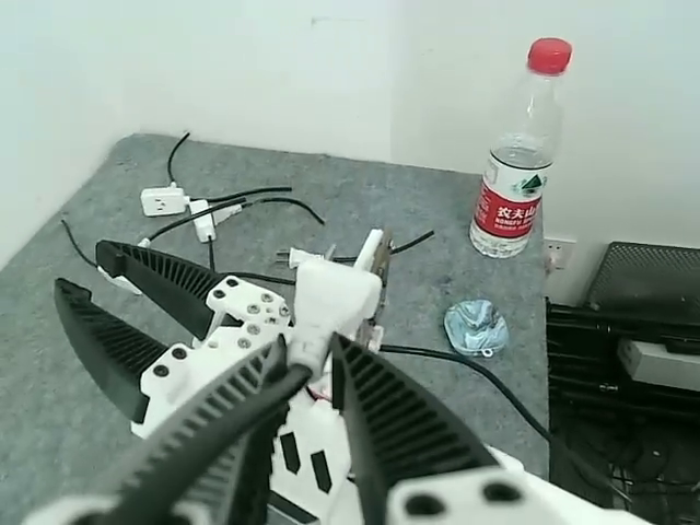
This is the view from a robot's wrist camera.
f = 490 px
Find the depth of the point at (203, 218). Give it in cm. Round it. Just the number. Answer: 57
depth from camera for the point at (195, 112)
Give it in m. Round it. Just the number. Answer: 0.70
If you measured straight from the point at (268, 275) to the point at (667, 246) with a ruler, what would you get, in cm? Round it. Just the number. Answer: 60
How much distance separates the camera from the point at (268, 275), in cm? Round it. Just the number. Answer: 55
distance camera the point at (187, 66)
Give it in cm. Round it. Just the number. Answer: 64
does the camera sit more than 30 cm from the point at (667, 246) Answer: Yes.
